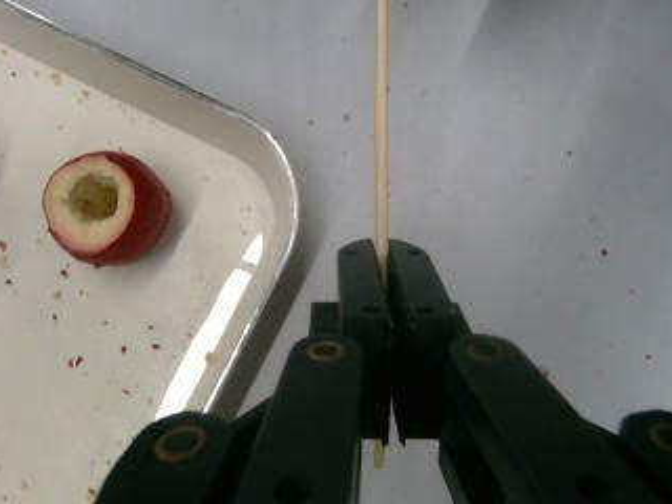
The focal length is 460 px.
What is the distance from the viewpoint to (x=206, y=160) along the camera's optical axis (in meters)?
0.14

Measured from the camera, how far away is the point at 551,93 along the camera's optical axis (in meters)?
0.14

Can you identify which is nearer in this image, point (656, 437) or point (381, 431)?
point (656, 437)

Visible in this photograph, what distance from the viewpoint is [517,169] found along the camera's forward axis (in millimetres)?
136

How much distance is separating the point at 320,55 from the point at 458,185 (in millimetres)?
59

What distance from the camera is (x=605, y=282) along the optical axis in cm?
13.1

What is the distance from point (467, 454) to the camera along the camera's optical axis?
0.223ft

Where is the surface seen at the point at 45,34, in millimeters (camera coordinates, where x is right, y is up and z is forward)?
(-84, 63, 129)

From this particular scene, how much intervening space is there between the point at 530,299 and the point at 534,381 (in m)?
0.07

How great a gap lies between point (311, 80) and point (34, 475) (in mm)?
141

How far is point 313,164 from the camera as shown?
13.8cm

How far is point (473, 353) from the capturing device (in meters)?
0.07

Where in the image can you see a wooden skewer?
[381,127]

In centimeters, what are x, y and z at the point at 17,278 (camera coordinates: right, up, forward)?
(-9.4, -0.8, 13.3)

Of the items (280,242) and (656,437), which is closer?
(656,437)

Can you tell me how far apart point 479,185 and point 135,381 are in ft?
0.38

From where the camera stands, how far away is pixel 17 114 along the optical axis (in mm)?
140

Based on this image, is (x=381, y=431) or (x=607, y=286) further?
(x=607, y=286)
